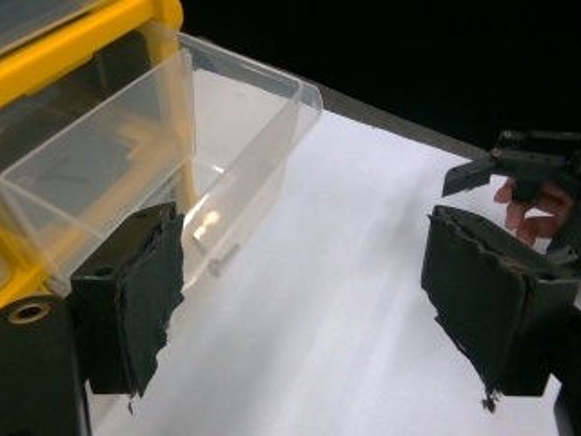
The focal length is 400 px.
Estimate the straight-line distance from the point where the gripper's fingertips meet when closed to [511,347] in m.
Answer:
0.058

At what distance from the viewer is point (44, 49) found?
0.500 feet

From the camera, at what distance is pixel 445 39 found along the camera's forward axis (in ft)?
3.801

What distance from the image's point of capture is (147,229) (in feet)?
0.281

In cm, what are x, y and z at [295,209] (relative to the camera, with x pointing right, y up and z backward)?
(0.4, 0.8, -39.7)

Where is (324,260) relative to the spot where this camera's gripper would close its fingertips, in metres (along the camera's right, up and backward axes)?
(0.027, -0.031, -0.249)

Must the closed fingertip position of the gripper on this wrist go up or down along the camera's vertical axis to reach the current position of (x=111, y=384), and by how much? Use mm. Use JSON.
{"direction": "down", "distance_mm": 24}

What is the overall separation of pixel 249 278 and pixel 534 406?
239mm

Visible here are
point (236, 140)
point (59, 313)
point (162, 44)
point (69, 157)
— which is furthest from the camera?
point (236, 140)

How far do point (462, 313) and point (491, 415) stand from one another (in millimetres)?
270

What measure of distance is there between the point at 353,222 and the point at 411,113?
1.108 meters

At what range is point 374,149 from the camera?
466 millimetres

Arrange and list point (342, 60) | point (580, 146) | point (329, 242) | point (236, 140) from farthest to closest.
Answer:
point (342, 60) > point (329, 242) > point (580, 146) > point (236, 140)

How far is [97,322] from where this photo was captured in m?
0.069

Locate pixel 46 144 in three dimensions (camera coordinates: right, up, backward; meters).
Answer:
(-0.094, 0.028, -0.146)

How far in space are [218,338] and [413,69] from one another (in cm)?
119.6

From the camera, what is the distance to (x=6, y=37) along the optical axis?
0.141 m

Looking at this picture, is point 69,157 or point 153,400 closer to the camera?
point 69,157

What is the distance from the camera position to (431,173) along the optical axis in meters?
0.450

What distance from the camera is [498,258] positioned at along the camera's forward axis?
75mm

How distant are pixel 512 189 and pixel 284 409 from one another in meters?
0.247

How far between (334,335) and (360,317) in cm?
2.8

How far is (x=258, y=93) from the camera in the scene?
21.2 centimetres

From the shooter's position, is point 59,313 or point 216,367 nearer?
point 59,313

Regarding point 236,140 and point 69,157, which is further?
point 236,140

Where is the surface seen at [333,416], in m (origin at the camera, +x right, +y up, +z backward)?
(0.030, -0.141, -0.281)

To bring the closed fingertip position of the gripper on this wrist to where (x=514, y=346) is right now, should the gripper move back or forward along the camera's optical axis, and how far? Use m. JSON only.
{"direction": "back", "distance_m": 0.043}
